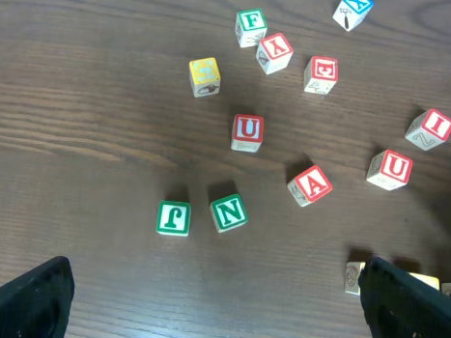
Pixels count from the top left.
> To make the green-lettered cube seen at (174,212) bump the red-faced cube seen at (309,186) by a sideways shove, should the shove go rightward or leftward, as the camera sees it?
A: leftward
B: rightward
B
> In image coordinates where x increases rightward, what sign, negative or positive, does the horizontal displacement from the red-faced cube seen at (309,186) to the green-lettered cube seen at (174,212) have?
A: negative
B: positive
A
